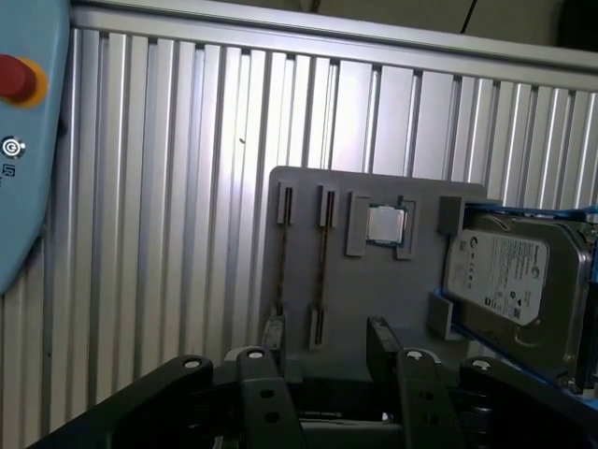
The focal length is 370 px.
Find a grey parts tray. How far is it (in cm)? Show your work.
Position in the image: (366, 276)
Edge pixels: (263, 269), (441, 283)
Span in pixels = sqrt((441 - 263)**2 + (283 - 269)**2) = 179 px
Physical span ~ 17.1 cm
Distance from the camera = focal length * physical span / span in pixels = 370 * 17.1 / 179 = 35.3 cm
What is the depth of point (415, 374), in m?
0.098
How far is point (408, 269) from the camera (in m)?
0.350
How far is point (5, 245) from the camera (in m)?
0.290
